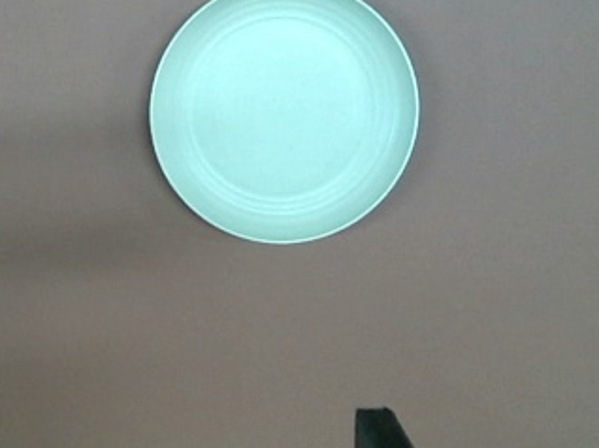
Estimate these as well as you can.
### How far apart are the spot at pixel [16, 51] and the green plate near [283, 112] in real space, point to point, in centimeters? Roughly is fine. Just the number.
24

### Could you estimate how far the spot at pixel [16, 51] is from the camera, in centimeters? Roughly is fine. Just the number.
59

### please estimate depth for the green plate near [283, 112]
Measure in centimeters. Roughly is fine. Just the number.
63

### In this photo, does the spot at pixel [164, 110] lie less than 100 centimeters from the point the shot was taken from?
yes

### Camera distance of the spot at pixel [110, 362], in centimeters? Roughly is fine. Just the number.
68

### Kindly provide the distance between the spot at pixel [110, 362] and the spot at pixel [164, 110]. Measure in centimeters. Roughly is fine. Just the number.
25

